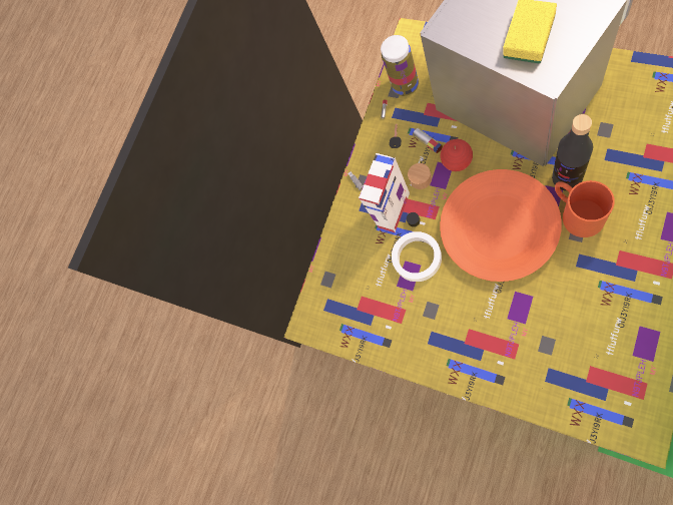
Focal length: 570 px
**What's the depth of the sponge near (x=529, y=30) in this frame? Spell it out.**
thirty-seven inches

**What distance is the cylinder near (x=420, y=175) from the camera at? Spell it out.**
forty-seven inches

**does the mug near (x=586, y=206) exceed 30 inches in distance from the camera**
yes

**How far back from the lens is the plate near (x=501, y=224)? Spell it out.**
forty-five inches

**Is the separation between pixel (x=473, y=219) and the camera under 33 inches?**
no

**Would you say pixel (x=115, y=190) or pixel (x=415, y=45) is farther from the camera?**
pixel (x=415, y=45)

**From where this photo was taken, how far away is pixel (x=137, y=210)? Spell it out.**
forty-three inches

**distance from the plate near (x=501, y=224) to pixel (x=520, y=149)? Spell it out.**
six inches

